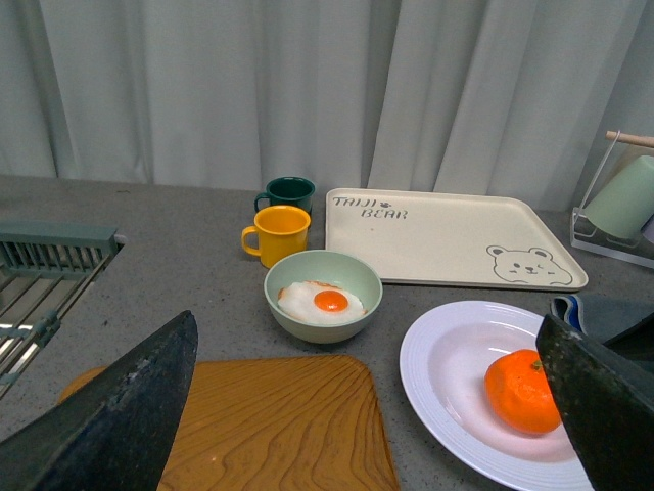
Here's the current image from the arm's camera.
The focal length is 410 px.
According to the camera on the gripper, do we move up or down to point at the orange near (x=516, y=386)?
Answer: down
Still short of the plate near (x=448, y=350) after the jaws advance 20 cm straight ahead? Reply YES or NO.
Answer: YES
How far is the plate near (x=448, y=350) laterally from where the fingertips are in centimetres? Use signs: + is right.
Answer: 12.3
need to line the fingers up with the orange near (x=516, y=386), which way, left or right?
Answer: right
Quick one: in the hand's frame, is the plate near (x=448, y=350) up or down from the tool line, and how far in centimetres? Count up as positive.
Answer: -24.8
How far must the jaws travel forward to reach the level of the orange near (x=516, y=386) in centimetres?
Answer: 17.3
